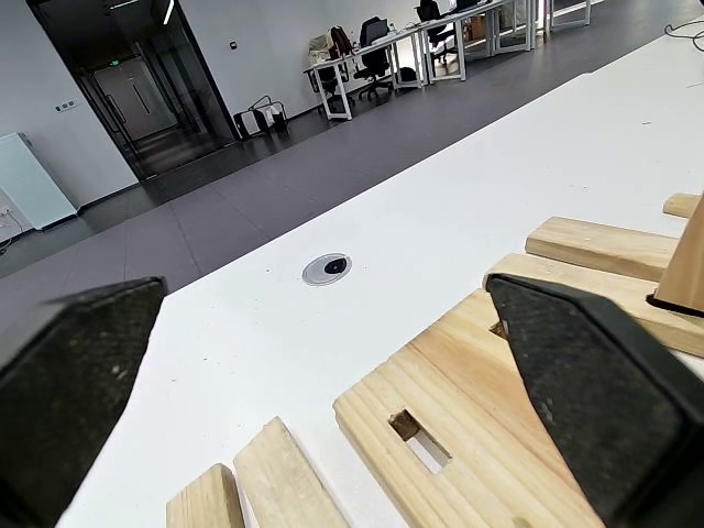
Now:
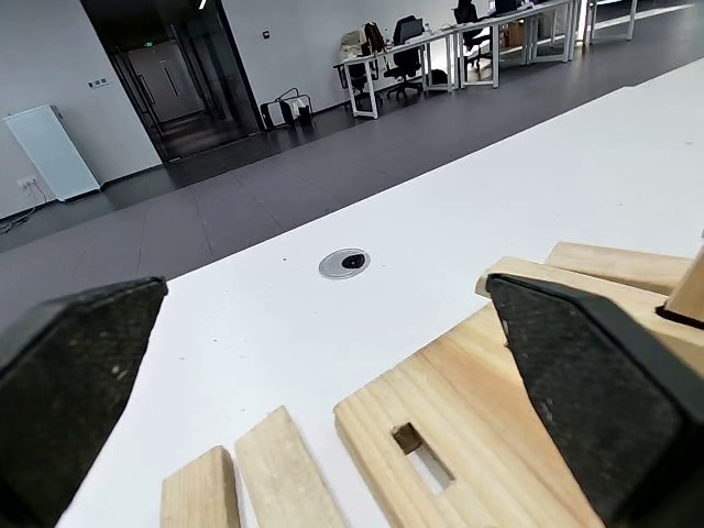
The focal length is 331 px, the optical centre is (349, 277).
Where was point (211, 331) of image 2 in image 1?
[201, 349]
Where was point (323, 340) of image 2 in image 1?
[314, 347]
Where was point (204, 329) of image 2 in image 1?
[193, 347]
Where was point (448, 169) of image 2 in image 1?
[423, 167]
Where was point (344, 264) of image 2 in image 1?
[327, 270]
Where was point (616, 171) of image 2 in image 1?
[582, 155]
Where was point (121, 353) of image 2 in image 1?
on the gripper
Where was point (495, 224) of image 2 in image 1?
[471, 218]
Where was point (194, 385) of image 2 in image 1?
[188, 404]
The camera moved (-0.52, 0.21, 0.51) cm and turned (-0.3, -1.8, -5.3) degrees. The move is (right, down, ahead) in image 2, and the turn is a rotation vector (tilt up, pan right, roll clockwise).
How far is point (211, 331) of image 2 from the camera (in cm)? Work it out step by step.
Same point in image 1: (201, 349)
Lens distortion: small
Corrected for the turn = (201, 349) rotated by (0.3, 1.8, 5.3) degrees = (208, 333)
Disparity in x = 208 - 211 = -3 px, too small to triangulate
Depth by eye ≈ 34.6 cm
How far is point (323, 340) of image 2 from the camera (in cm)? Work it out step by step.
Same point in image 1: (314, 347)
Lens distortion: small
Corrected for the turn = (314, 347) rotated by (0.3, 1.8, 5.3) degrees = (318, 342)
Disparity in x = 318 - 323 = -5 px, too small to triangulate
Depth by eye ≈ 29.9 cm
